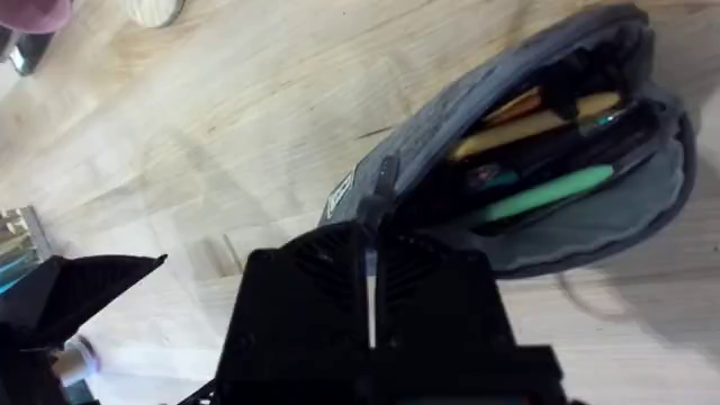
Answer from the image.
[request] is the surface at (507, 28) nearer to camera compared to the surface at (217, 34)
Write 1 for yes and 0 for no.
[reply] 1
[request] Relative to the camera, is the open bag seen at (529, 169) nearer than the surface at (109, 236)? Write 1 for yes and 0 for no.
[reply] 1
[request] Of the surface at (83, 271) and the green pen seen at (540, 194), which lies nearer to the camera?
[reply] the green pen seen at (540, 194)
